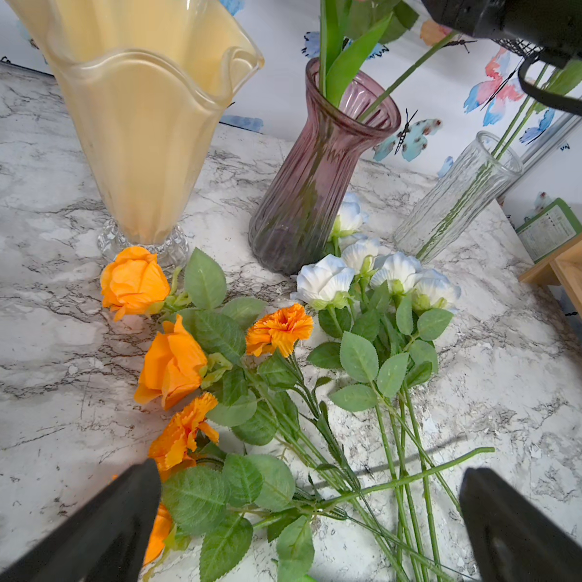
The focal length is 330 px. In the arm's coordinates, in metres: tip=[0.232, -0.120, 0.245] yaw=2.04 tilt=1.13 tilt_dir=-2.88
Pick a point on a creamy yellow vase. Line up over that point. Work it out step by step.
Creamy yellow vase: at (151, 63)
Where the gripper would land: (205, 518)
Gap right in the image ≈ -0.090 m
Gap up in the image ≈ 0.187 m
Image right, in the arm's axes = (cos(yaw), sin(yaw)) = (cos(2.04), sin(2.04)) = (-0.452, 0.892)
Image up, in the arm's axes = (-sin(yaw), cos(yaw)) = (-0.892, -0.452)
Move = gap right * image right + gap up * image up = -0.090 * (-0.452, 0.892) + 0.187 * (-0.892, -0.452) = (-0.126, -0.165) m
Goal = tip + move = (0.232, -0.120) + (-0.126, -0.165) = (0.106, -0.285) m
Distance to move = sqrt((-0.126)^2 + (-0.165)^2) = 0.208 m
Lined up already (within 0.02 m)? 0.208 >= 0.02, so no
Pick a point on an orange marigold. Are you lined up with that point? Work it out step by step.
Orange marigold: at (286, 326)
Where the gripper would land: (205, 518)
Gap right in the image ≈ 0.044 m
Gap up in the image ≈ 0.140 m
Image right, in the arm's axes = (cos(yaw), sin(yaw)) = (cos(2.04), sin(2.04)) = (-0.452, 0.892)
Image up, in the arm's axes = (-sin(yaw), cos(yaw)) = (-0.892, -0.452)
Move = gap right * image right + gap up * image up = 0.044 * (-0.452, 0.892) + 0.140 * (-0.892, -0.452) = (-0.145, -0.024) m
Goal = tip + move = (0.232, -0.120) + (-0.145, -0.024) = (0.087, -0.144) m
Distance to move = sqrt((-0.145)^2 + (-0.024)^2) = 0.147 m
Lined up (within 0.02 m)? 0.147 >= 0.02, so no
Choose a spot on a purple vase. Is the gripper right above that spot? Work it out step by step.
Purple vase: at (296, 213)
Where the gripper would land: (205, 518)
Gap right in the image ≈ 0.045 m
Gap up in the image ≈ 0.268 m
Image right, in the arm's axes = (cos(yaw), sin(yaw)) = (cos(2.04), sin(2.04)) = (-0.452, 0.892)
Image up, in the arm's axes = (-sin(yaw), cos(yaw)) = (-0.892, -0.452)
Move = gap right * image right + gap up * image up = 0.045 * (-0.452, 0.892) + 0.268 * (-0.892, -0.452) = (-0.259, -0.081) m
Goal = tip + move = (0.232, -0.120) + (-0.259, -0.081) = (-0.027, -0.201) m
Distance to move = sqrt((-0.259)^2 + (-0.081)^2) = 0.271 m
Lined up (within 0.02 m)? 0.271 >= 0.02, so no
